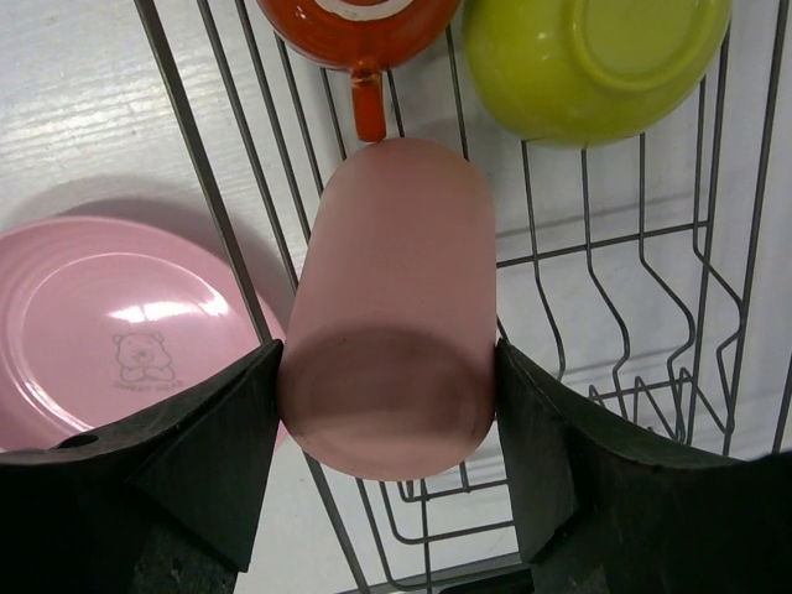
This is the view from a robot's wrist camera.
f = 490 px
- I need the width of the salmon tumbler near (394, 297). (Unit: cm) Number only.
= 5.9
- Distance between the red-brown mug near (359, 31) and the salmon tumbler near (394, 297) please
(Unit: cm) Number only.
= 10.5
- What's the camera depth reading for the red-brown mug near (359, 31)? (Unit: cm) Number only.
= 17.1
